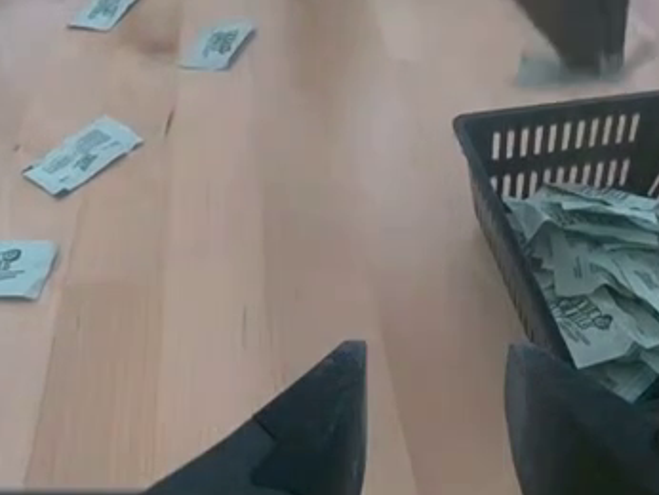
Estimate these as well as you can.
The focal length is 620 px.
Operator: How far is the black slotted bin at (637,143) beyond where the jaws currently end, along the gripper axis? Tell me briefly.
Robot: The axial distance from the jaws to the black slotted bin at (637,143) is 20.7 centimeters.
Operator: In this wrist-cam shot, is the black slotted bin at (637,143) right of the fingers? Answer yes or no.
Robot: Yes.
